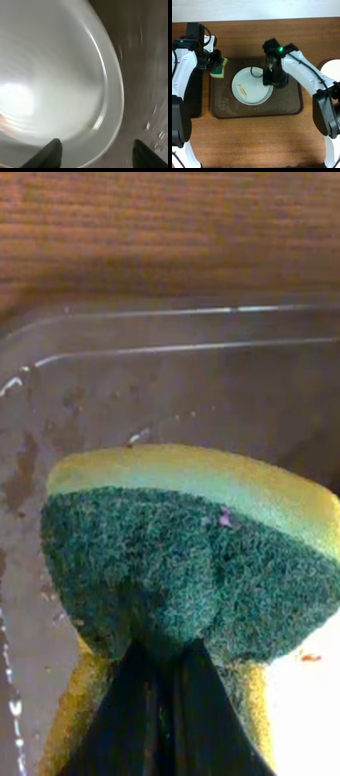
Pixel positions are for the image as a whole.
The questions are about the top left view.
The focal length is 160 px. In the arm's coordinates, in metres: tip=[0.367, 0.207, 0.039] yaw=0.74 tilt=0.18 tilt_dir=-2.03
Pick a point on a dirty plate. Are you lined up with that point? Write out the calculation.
Dirty plate: pixel (24, 74)
Where the gripper would land: (104, 107)
Offset right in the picture ~ -0.068 m
Offset up in the picture ~ 0.022 m
Picture right, in the arm's axes = (cos(yaw), sin(yaw)) = (cos(0.74), sin(0.74)) = (0.738, 0.674)
Picture up, in the arm's axes = (-sin(yaw), cos(yaw)) = (-0.674, 0.738)
Move = offset right * picture right + offset up * picture up = -0.068 * (0.738, 0.674) + 0.022 * (-0.674, 0.738) = (-0.065, -0.030) m
Target = tip + move = (0.367, 0.207) + (-0.065, -0.030) = (0.302, 0.177) m
Length of the move = sqrt((-0.065)**2 + (-0.030)**2) = 0.072 m
Lined up (within 0.02 m)? 0.072 >= 0.02, so no
